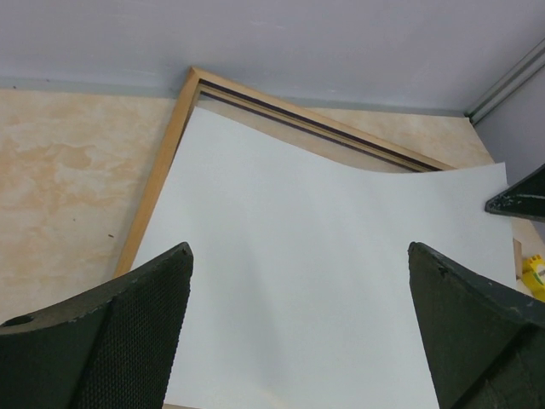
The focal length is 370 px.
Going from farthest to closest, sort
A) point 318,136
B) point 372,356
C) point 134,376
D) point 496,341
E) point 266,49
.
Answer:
point 318,136 → point 266,49 → point 372,356 → point 134,376 → point 496,341

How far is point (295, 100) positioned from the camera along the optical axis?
0.525 metres

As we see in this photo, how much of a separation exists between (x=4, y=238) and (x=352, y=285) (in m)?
0.317

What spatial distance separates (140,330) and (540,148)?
0.730 m

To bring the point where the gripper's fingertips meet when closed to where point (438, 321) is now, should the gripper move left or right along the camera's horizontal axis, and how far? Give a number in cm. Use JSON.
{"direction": "right", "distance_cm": 4.1}

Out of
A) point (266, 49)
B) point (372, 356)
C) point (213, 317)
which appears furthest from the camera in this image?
point (266, 49)

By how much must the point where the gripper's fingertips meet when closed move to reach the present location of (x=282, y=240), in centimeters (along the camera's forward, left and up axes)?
(24.1, 0.1, -1.9)

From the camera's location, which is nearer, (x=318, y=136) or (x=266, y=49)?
(x=266, y=49)

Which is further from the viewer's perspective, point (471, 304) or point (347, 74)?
point (347, 74)

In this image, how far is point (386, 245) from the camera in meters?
0.436

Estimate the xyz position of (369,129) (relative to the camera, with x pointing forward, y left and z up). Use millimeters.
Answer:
(540, -145, 111)

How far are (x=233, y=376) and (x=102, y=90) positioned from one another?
12.75 inches

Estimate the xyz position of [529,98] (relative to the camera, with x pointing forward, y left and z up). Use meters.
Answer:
(0.618, -0.458, 0.190)

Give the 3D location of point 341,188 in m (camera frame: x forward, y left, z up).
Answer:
(0.457, -0.088, 0.020)

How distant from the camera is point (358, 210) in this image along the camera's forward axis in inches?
17.69

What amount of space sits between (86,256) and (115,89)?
200 mm

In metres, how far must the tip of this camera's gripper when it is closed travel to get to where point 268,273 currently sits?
0.223

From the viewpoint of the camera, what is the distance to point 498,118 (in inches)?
26.44

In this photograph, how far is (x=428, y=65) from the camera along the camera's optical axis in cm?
55.4

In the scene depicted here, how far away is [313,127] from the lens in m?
0.483

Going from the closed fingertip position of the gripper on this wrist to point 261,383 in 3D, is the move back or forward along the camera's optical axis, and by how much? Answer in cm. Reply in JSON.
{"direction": "forward", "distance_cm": 16.4}

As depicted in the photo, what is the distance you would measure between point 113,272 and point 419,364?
31.1 centimetres

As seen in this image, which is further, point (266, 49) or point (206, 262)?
point (266, 49)

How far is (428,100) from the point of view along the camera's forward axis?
2.080 ft

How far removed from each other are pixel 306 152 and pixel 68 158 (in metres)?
0.260

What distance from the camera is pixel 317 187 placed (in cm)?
44.4

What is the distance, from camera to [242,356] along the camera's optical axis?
1.044 feet
